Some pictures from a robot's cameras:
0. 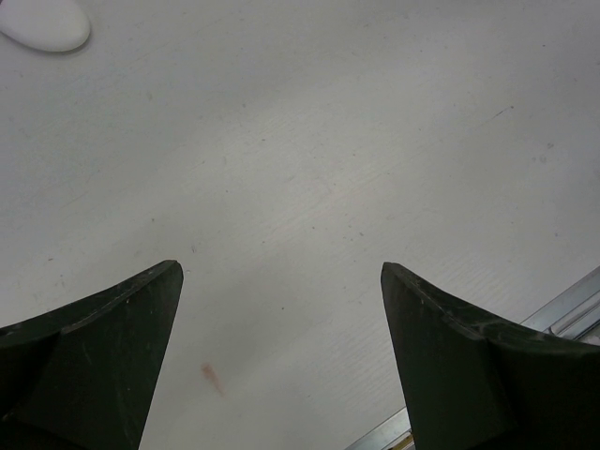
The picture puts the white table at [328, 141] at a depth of 13.1 in.
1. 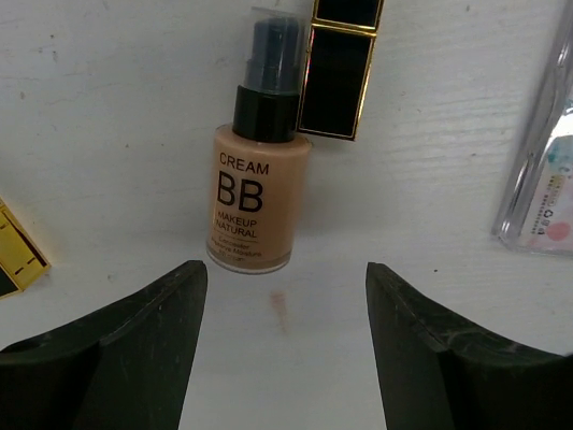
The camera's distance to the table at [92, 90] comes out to 7.0 in.
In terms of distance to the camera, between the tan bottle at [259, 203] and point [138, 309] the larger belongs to the tan bottle at [259, 203].
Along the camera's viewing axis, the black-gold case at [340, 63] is 5.7 in out.
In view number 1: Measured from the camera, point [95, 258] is 8.5 in away.
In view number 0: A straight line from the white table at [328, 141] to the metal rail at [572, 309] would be 9.8 in long.
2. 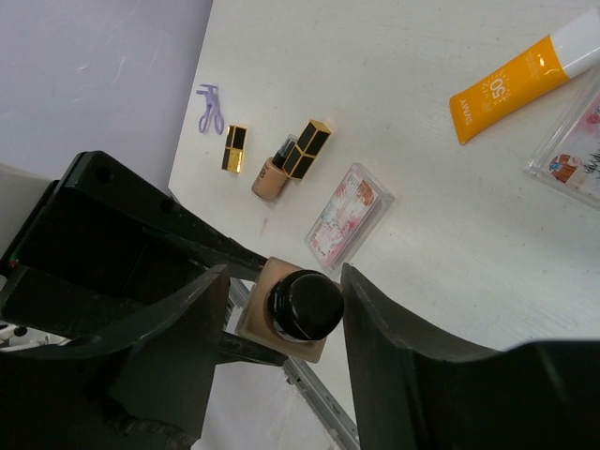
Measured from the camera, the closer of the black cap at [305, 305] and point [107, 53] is the black cap at [305, 305].
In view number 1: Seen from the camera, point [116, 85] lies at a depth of 7.0 in.
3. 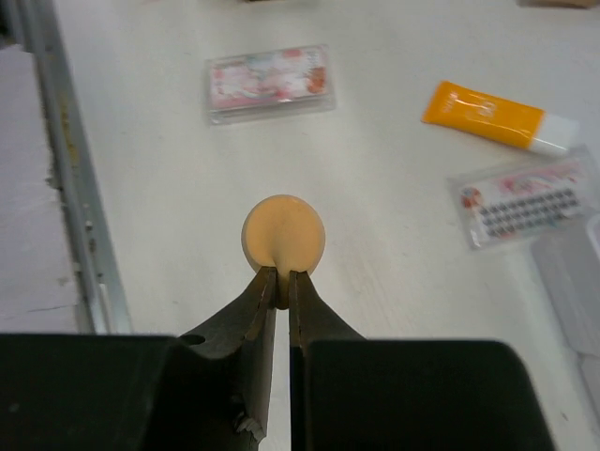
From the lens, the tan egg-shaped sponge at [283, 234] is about 5.4 in away.
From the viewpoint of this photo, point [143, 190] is 13.2 in away.
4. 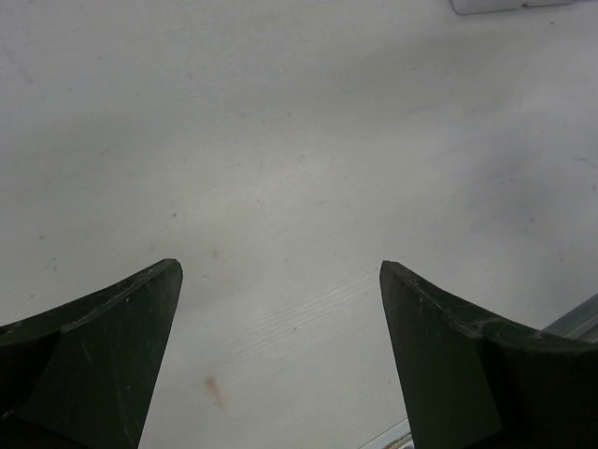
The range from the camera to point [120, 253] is 11.0 in.
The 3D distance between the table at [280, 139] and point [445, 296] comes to 9.6 in.
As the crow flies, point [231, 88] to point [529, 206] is 12.9 in.
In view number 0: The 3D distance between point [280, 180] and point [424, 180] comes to 5.0 in.
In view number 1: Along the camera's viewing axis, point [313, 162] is 7.2 in out.
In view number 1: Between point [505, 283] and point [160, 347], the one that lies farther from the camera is point [505, 283].
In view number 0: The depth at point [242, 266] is 12.3 in.
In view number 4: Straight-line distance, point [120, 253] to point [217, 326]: 3.7 in.
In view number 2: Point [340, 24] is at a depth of 17.5 in.
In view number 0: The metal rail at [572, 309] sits 11.9 in from the camera.
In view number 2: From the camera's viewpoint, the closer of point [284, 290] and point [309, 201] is point [284, 290].
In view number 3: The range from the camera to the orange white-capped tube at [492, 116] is 12.1 in.
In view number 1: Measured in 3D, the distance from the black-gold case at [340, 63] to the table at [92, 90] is 4.1 in.
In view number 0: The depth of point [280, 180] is 12.8 in.
